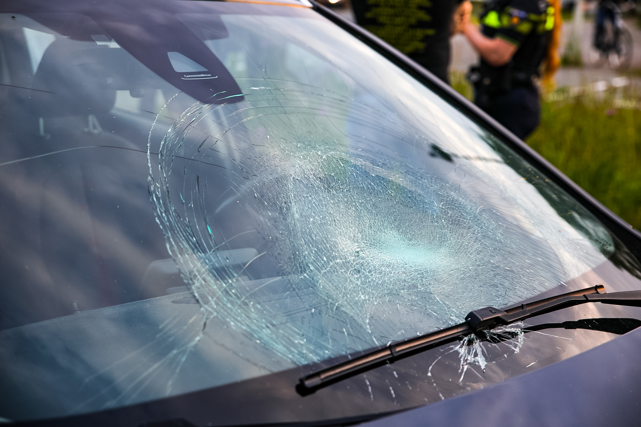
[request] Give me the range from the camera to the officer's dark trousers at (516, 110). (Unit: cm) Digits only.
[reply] 470
